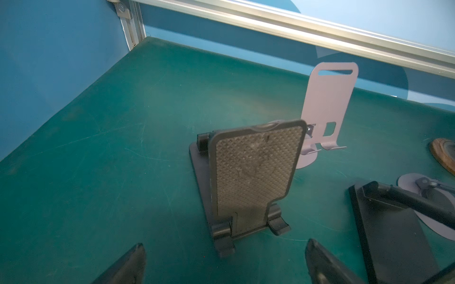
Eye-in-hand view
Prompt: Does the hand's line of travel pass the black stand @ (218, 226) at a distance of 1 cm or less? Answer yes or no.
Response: no

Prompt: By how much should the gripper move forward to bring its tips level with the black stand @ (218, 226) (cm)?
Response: Still 4 cm.

